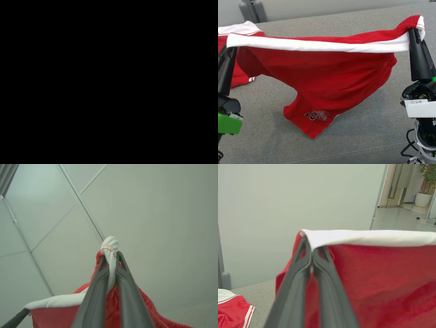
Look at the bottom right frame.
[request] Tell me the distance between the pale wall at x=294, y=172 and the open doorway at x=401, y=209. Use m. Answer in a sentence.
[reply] From the pale wall at x=294, y=172 to the open doorway at x=401, y=209 it is 4.048m.
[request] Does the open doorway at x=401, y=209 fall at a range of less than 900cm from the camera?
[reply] Yes
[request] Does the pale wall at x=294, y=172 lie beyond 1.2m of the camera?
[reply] No
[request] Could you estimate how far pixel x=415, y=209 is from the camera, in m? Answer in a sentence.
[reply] Pixel x=415, y=209 is at a depth of 3.996m.
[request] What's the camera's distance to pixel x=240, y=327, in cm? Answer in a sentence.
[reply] The distance between the lens and pixel x=240, y=327 is 32.4cm.
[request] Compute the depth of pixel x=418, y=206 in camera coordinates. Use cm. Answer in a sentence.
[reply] From the lens, pixel x=418, y=206 is about 408.5cm away.
